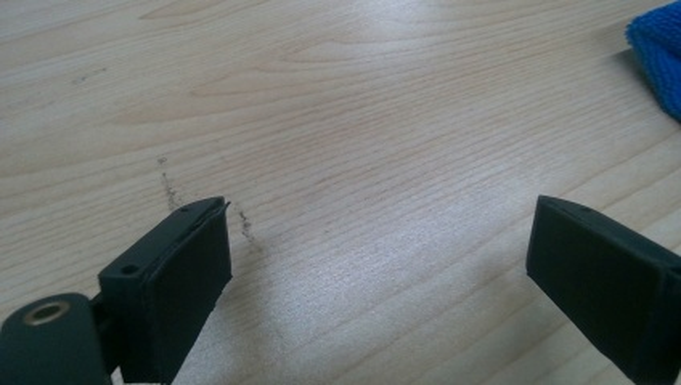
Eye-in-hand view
<question>Please determine how far apart the surface at (140,90) and the surface at (611,143) are. A rough figure will do.</question>
<answer>18 cm</answer>
<question>Please determine how far apart the surface at (333,177) and the surface at (74,146) are. A rough figure will do.</question>
<answer>10 cm</answer>
<question>Please determine how far apart the surface at (291,281) and the surface at (617,48) are. A rough figure will do.</question>
<answer>17 cm</answer>
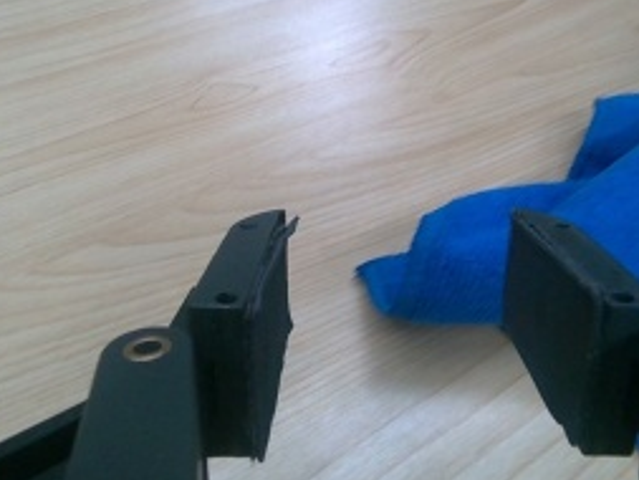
<question>Please determine how far apart the surface at (450,150) and the surface at (276,195) are. A rough figure will do.</question>
<answer>8 cm</answer>
<question>Please determine how far apart the surface at (188,142) and the surface at (248,271) are. A rough figure will do.</question>
<answer>15 cm</answer>
<question>Please determine how far apart the surface at (215,365) and the surface at (324,370) are. A rough figure will do.</question>
<answer>10 cm</answer>
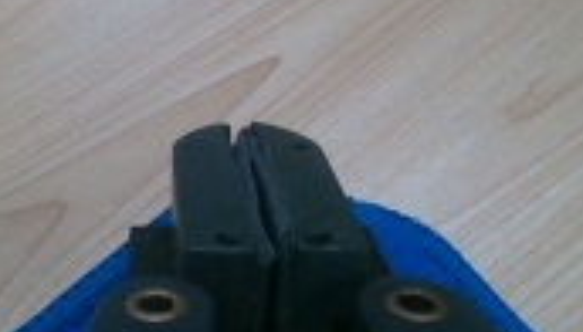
<question>Please determine how far apart the surface at (38,201) and the surface at (445,137) are. A rough figure will do.</question>
<answer>11 cm</answer>
<question>Please determine how far apart the surface at (174,110) and the surface at (333,326) are. A rough figure will do.</question>
<answer>12 cm</answer>
<question>Please determine how far apart the surface at (499,86) and the surface at (252,55) are. A rough figure will do.</question>
<answer>7 cm</answer>
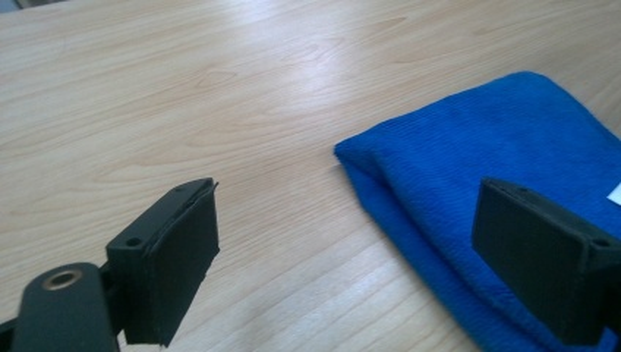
<question>Please determine how far apart the surface at (283,242) and the surface at (322,267) are. A rough figure will do.</question>
<answer>2 cm</answer>
<question>Please determine how far apart the surface at (128,320) and the surface at (147,156) are. A rough figure will do.</question>
<answer>14 cm</answer>
<question>Please determine how far apart the surface at (139,251) and the surface at (321,261) are. A rough figure will do.</question>
<answer>10 cm</answer>
